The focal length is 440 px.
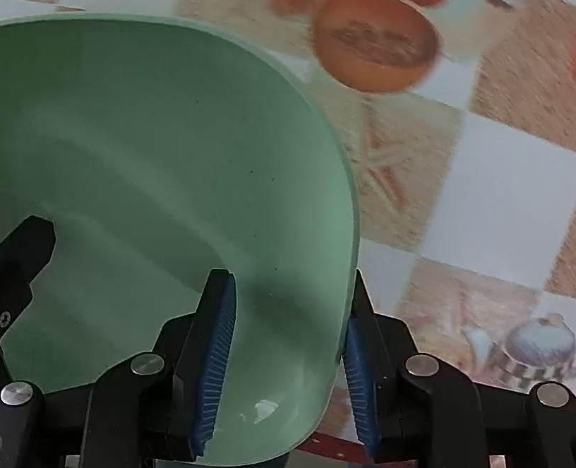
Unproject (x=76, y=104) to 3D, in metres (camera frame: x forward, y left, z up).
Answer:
(0.119, 0.065, 0.038)

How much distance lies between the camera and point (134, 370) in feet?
0.260

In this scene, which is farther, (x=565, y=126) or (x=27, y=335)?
(x=565, y=126)

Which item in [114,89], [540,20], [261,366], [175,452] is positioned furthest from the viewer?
[540,20]

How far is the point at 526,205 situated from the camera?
206 millimetres

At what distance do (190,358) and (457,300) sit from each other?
178mm

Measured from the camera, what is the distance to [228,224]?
13.0 centimetres

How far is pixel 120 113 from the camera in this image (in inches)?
4.66

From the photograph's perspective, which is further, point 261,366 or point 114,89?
point 261,366

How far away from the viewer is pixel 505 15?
182 millimetres

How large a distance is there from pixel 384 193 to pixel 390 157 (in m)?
0.019

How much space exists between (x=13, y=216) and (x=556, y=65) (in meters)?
0.260

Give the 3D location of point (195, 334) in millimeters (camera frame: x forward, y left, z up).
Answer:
(93, 20, -23)

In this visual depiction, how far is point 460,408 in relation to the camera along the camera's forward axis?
6.9 cm

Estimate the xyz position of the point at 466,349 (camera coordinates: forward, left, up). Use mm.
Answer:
(231, -101, -69)

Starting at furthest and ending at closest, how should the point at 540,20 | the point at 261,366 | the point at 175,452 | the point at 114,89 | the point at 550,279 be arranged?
the point at 550,279, the point at 540,20, the point at 261,366, the point at 114,89, the point at 175,452

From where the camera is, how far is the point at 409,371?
3.16 inches

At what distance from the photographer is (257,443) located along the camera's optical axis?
0.427 ft

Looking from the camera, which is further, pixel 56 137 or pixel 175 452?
pixel 56 137

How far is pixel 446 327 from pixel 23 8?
0.318 meters

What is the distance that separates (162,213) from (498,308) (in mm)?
187

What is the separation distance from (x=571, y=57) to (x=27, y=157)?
0.836ft

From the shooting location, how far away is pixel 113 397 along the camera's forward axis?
0.235 ft
